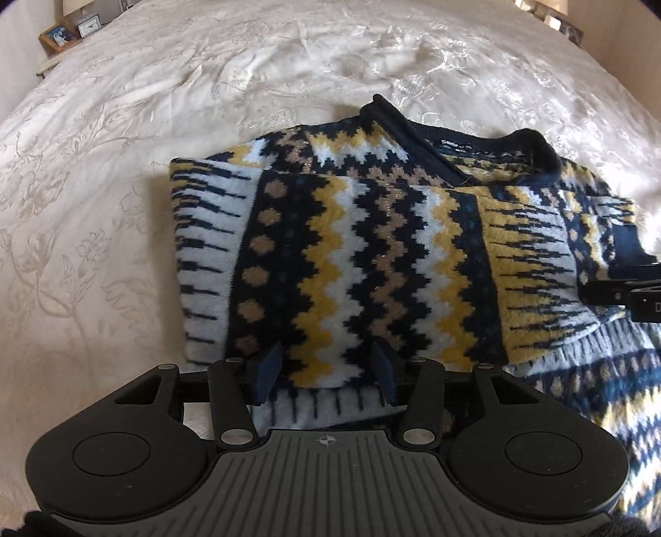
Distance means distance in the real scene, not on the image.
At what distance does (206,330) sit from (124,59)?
51.8 cm

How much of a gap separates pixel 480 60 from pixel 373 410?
1.677 ft

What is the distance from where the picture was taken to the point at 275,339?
14.1cm

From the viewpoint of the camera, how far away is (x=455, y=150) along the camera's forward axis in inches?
8.96

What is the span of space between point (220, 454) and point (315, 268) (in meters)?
0.111

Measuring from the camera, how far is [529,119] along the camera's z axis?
10.71 inches

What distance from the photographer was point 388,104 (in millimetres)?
221

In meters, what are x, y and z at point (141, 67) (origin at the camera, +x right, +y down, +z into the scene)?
(-0.266, -0.296, 0.302)

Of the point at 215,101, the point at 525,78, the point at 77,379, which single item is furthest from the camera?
the point at 525,78

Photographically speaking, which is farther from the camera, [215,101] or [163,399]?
[215,101]

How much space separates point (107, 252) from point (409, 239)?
0.626ft

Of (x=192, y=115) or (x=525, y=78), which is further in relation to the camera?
(x=525, y=78)

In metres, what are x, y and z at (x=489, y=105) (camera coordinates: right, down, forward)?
(0.185, -0.192, 0.273)

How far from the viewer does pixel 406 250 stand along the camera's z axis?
0.164 metres

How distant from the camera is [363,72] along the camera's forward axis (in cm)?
29.2

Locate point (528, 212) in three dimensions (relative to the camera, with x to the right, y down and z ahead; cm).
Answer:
(14.9, -4.6, 18.7)

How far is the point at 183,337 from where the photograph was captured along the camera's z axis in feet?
0.473

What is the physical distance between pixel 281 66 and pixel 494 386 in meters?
0.359

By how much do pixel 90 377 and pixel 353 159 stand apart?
22.1 centimetres

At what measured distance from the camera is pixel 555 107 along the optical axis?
31.3 cm

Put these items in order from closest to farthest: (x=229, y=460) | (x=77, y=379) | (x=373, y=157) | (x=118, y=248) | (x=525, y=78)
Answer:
(x=229, y=460) → (x=77, y=379) → (x=118, y=248) → (x=373, y=157) → (x=525, y=78)

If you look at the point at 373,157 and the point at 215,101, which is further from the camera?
the point at 215,101

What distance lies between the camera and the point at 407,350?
14.5 centimetres
